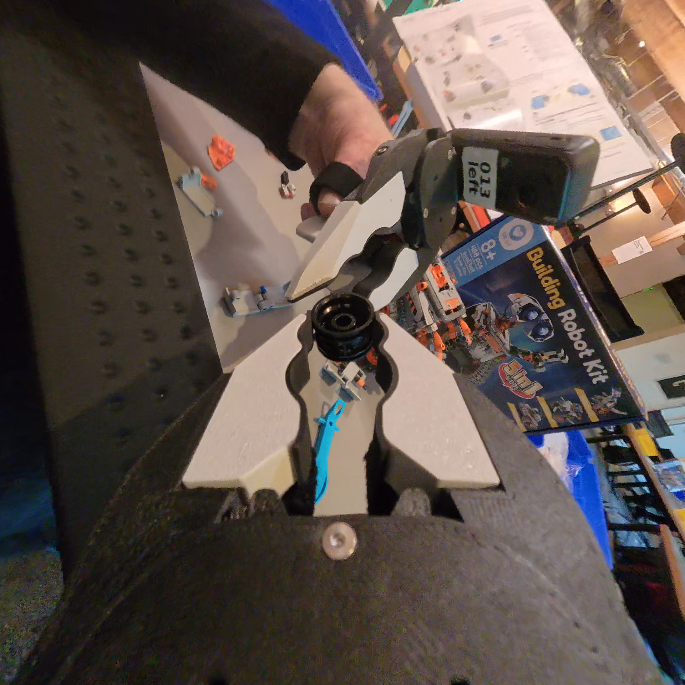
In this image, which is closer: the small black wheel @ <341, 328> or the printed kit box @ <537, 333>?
the small black wheel

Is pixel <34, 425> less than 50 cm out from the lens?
yes

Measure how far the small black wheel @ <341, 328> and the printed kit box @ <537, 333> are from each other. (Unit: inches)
approx. 15.6 in

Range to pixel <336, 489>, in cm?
approx. 28.0 cm

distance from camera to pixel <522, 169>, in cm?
approx. 16.8 cm

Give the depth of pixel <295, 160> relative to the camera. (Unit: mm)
approx. 263 mm

